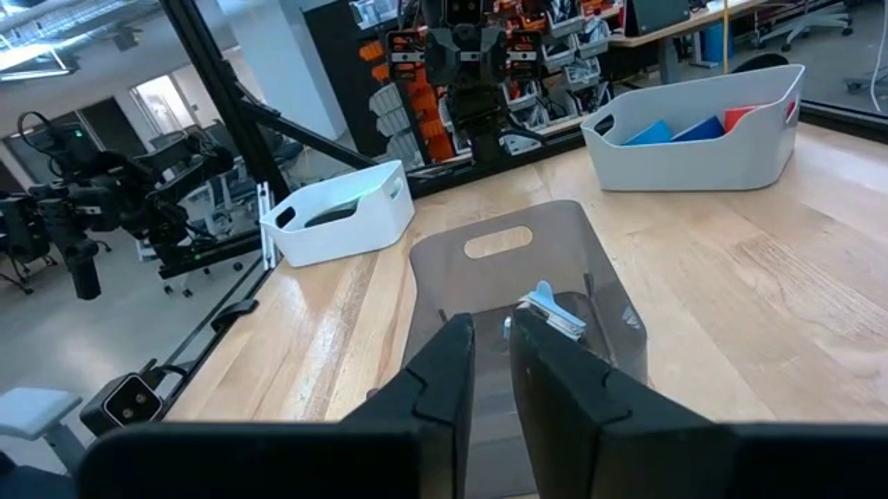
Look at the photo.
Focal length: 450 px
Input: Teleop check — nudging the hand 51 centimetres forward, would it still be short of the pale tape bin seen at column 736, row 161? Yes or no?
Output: no
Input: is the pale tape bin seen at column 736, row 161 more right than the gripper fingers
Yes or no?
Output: yes
